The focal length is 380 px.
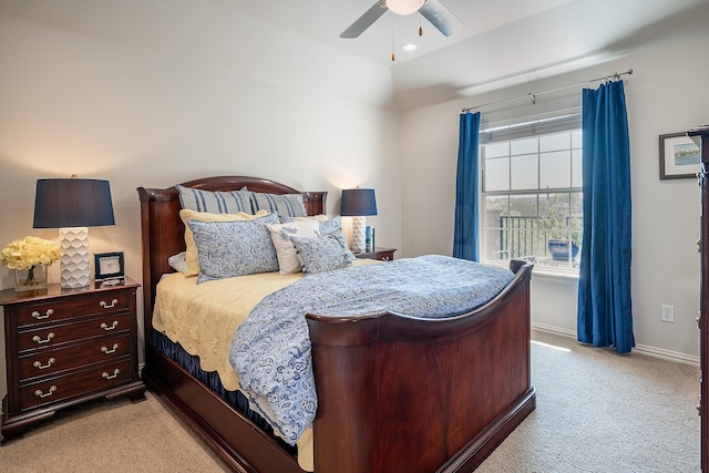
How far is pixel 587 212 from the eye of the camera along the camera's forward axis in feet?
11.0

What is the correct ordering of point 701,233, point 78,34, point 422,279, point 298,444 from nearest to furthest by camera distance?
point 701,233 < point 298,444 < point 422,279 < point 78,34

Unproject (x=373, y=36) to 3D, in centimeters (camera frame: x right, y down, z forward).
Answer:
(18, -182, 346)

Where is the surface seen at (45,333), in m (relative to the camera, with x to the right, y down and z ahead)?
(-1.76, 0.56, 2.18)

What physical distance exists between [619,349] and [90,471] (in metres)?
3.74

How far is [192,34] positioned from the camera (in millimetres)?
2973

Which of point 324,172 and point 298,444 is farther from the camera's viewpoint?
point 324,172

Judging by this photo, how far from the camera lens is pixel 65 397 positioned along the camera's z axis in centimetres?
227

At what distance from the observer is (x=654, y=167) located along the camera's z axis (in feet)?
10.2

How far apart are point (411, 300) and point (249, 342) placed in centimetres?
68

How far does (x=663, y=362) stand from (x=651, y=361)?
0.23 ft

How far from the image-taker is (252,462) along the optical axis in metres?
1.68

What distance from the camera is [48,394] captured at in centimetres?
221

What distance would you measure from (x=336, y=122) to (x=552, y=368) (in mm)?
3169

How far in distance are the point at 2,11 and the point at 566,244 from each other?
4736 millimetres

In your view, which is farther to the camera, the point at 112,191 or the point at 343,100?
the point at 343,100

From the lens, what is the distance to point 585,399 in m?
2.46

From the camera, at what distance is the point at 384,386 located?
1.33m

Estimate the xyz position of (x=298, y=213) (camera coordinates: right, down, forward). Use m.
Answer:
(-0.51, -0.21, 3.50)

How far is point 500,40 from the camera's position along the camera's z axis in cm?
345

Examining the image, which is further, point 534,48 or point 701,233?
point 534,48

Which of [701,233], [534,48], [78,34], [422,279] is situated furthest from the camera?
[534,48]

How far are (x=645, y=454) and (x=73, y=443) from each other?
3004mm
